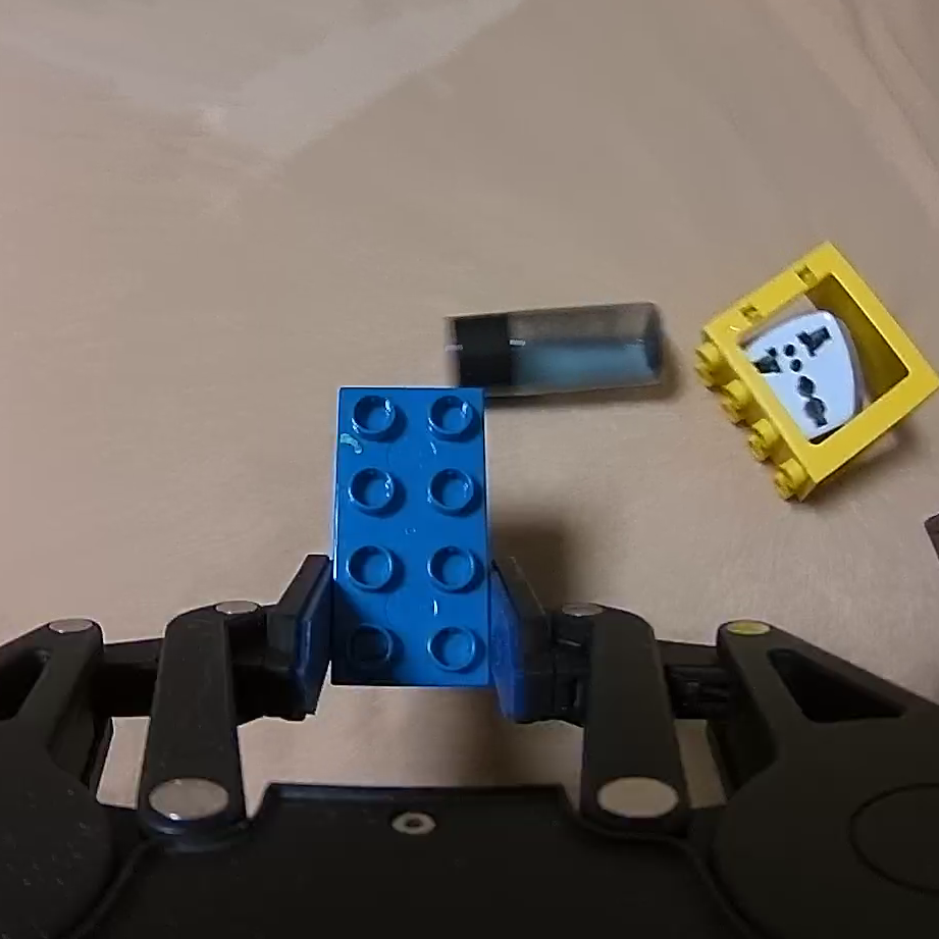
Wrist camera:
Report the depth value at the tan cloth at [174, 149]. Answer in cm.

I'd say 31.7cm.

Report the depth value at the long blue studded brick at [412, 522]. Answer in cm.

I'd say 14.2cm.

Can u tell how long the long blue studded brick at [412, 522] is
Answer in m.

Approximately 0.058m.

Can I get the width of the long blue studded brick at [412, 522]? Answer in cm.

I'd put it at 2.9cm.

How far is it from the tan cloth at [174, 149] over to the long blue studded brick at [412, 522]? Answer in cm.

Best guess: 24.6cm.

